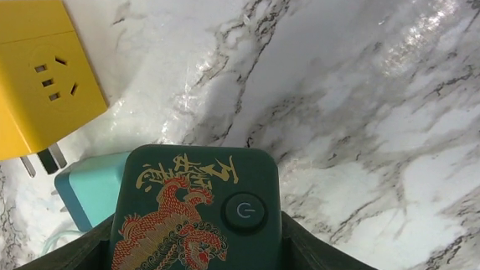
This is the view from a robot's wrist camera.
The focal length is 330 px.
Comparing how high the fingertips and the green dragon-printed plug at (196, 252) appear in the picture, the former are higher.
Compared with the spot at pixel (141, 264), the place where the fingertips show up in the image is higher.
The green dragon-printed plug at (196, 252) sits 52 mm from the gripper's fingertips.
